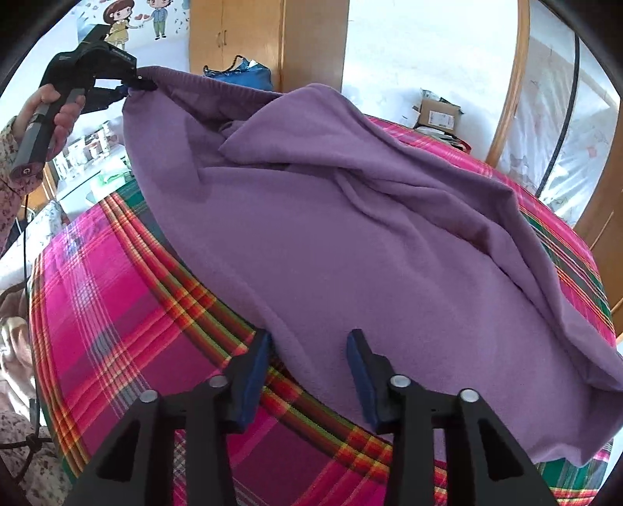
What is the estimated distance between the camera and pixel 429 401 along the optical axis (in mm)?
66

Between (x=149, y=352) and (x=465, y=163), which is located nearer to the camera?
(x=149, y=352)

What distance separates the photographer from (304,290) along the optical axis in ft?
0.461

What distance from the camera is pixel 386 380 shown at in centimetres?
7.9

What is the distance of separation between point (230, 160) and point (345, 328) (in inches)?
7.54

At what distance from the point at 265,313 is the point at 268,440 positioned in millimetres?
68

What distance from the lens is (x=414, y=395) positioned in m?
0.067

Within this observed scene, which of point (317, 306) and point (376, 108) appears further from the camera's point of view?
point (376, 108)

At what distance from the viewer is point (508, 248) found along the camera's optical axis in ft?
0.508

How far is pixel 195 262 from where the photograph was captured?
15.1cm

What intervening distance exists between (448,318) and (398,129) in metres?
0.476

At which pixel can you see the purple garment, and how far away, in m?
[350,218], 0.178 m

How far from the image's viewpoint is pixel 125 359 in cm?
10.8

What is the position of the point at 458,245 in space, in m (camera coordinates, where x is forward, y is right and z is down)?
(0.169, 0.123, -0.023)

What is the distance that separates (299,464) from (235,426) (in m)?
0.050

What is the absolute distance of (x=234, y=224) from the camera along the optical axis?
0.171 metres

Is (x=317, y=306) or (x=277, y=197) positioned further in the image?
(x=277, y=197)

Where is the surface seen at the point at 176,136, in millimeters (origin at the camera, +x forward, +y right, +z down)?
(184, -135, -139)

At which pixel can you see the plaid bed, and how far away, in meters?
[116, 311], 0.128 meters
